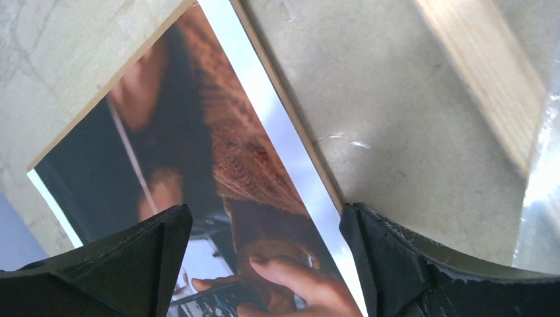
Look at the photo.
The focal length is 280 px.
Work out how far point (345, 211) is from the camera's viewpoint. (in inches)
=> About 5.8 in.
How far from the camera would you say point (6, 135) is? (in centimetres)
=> I'd say 29.5 cm.
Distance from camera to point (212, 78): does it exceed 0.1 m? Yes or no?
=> Yes.
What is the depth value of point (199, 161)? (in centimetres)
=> 18.5 cm or so.
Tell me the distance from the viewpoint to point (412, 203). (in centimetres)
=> Around 13.6 cm.
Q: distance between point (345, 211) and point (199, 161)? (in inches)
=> Somewhere around 3.8 in.
